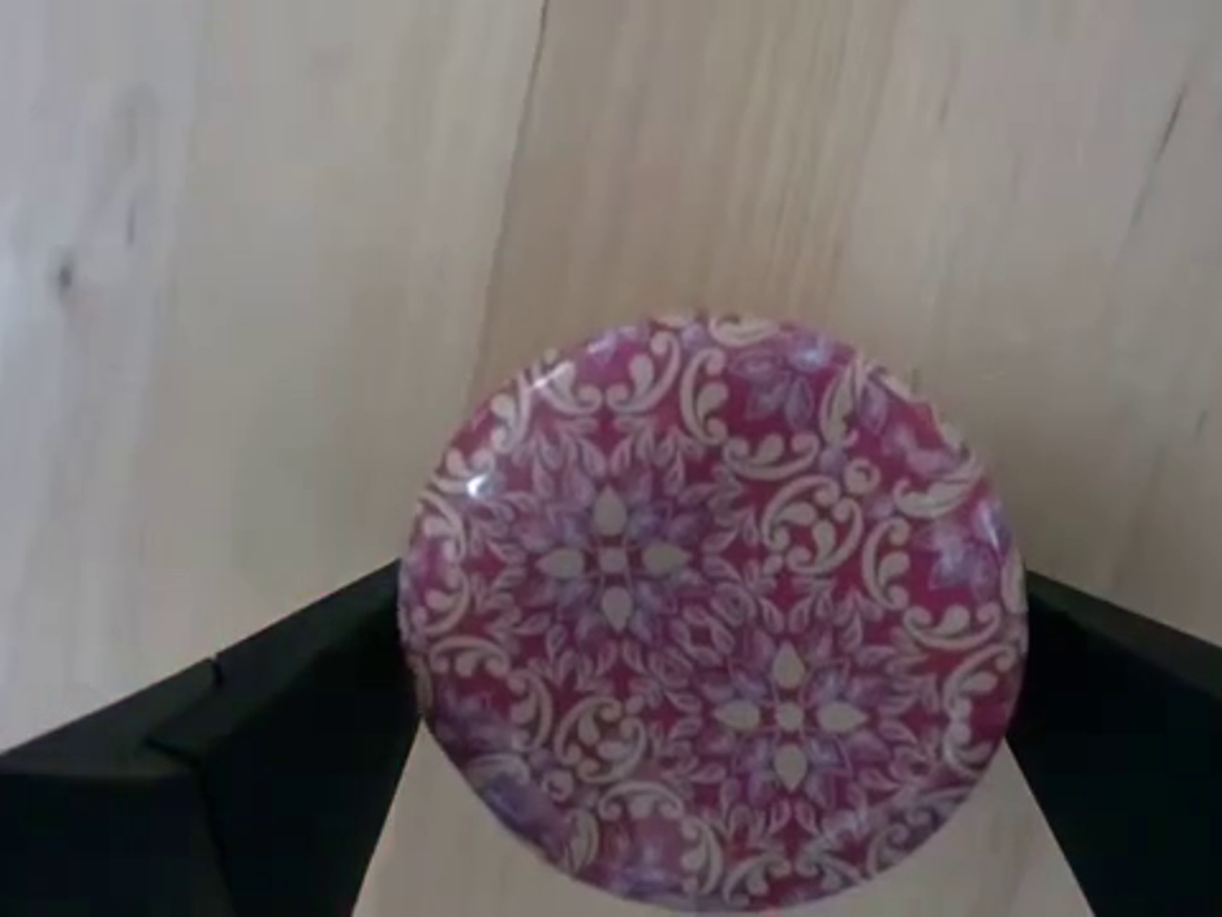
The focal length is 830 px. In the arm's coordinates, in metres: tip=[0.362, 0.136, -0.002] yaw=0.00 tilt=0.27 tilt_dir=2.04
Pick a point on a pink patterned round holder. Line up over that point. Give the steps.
Pink patterned round holder: pixel (716, 599)
Spot straight below the gripper: (714, 596)
Error right in the picture ≈ 0.001 m
Error up in the picture ≈ 0.008 m
Picture right, in the arm's axes = (cos(yaw), sin(yaw)) = (cos(0.00), sin(0.00)) = (1.000, 0.000)
Picture up, in the arm's axes = (-sin(yaw), cos(yaw)) = (0.000, 1.000)
Move = error right * picture right + error up * picture up = 0.001 * (1.000, 0.000) + 0.008 * (0.000, 1.000) = (0.001, 0.008) m
New position = tip + move = (0.362, 0.136) + (0.001, 0.008) = (0.363, 0.144) m
Distance to move = sqrt(0.001^2 + 0.008^2) = 0.008 m
Lined up to begin with (within 0.02 m)? 0.008 < 0.02, so yes
